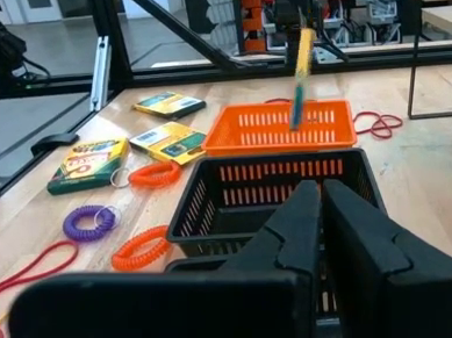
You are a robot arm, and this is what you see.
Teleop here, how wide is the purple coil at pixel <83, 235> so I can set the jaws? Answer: about 51 mm
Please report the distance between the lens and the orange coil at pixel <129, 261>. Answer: about 309 mm
